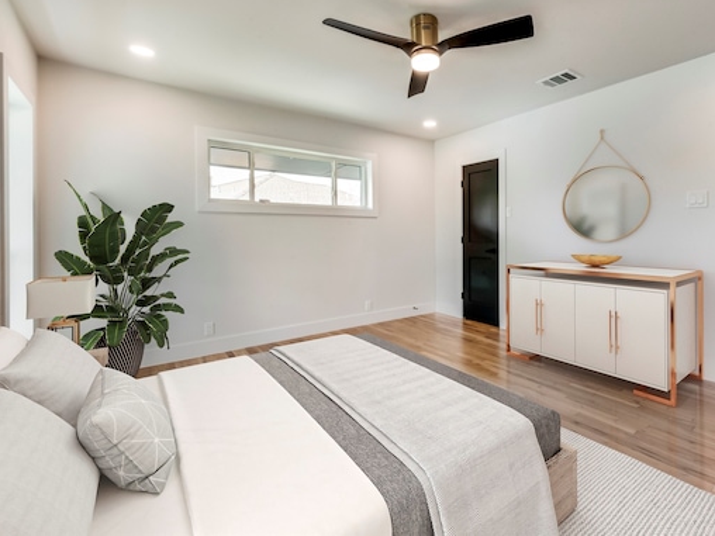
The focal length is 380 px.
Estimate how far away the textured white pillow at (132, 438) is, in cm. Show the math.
Edge pixels: (124, 373), (124, 489)
True size ≈ 32.2 cm
Apparent size = 489 - 373 = 116 px
Distance = focal length · true size / apparent size = 380 · 32.2 / 116 = 105.5 cm
